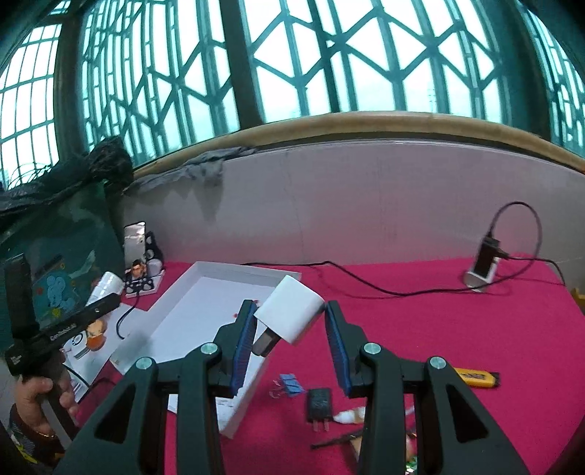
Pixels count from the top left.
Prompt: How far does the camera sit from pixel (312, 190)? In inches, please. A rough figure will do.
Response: 16 inches.

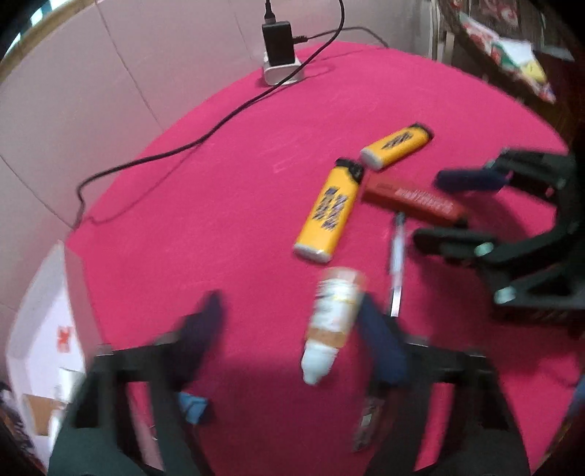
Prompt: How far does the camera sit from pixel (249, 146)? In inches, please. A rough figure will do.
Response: 8 inches.

